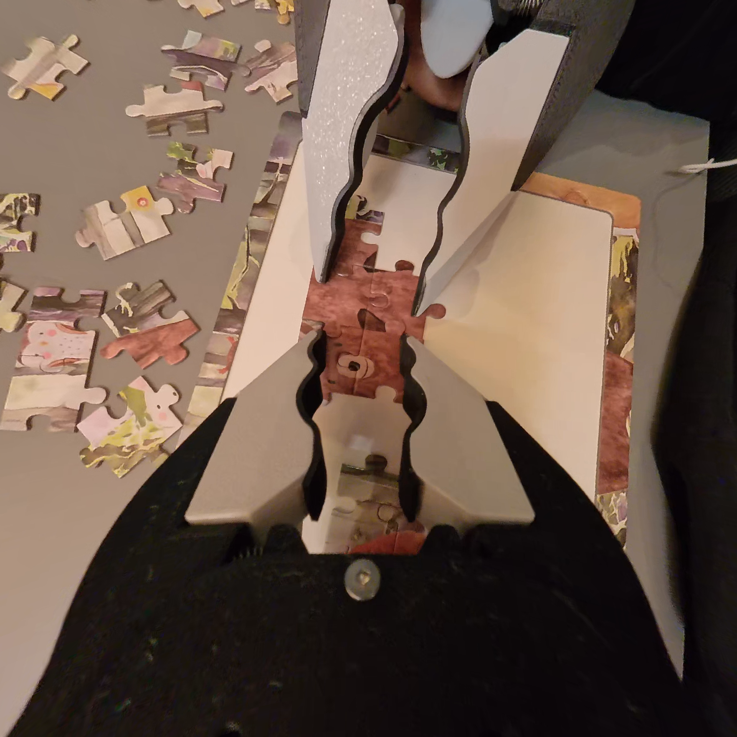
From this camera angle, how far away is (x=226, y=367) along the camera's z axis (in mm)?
149

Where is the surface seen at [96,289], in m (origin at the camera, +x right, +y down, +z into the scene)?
(-0.134, -0.039, 0.153)

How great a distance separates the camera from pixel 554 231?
17.7 cm

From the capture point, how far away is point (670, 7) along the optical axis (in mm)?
155

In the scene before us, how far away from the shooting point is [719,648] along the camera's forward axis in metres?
0.122

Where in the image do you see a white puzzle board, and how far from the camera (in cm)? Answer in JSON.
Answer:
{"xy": [518, 319], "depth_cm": 16.6}

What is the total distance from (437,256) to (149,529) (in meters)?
0.127

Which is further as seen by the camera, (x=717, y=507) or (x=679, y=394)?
(x=679, y=394)

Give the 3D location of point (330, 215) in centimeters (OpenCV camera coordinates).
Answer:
(-1.6, -6.4, 12.9)

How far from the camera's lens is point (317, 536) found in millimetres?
139

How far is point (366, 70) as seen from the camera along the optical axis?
10.4cm

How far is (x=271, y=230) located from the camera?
0.538 ft

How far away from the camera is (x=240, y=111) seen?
0.576 feet

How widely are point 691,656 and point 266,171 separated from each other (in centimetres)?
31.4

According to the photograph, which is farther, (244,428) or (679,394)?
(679,394)

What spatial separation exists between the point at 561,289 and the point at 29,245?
0.897ft

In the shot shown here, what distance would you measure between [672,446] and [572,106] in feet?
0.502

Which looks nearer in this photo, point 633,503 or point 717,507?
point 717,507
